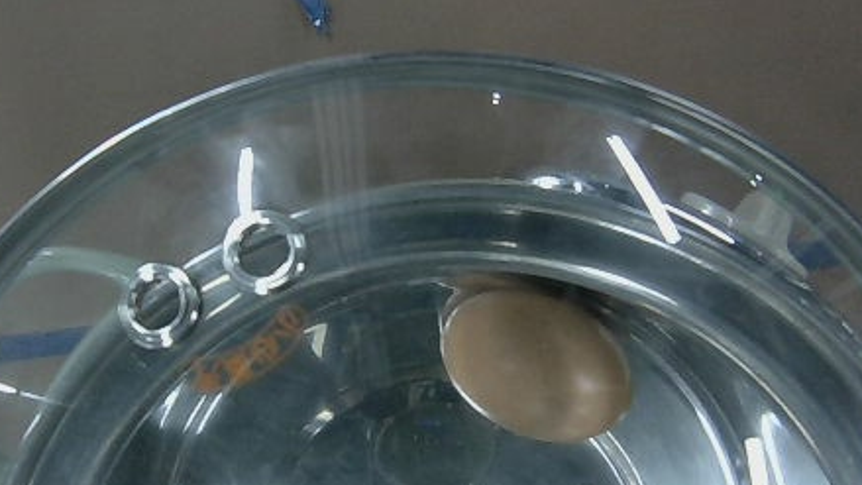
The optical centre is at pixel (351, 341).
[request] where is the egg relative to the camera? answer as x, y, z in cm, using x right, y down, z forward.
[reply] (5.2, 0.5, 26.0)
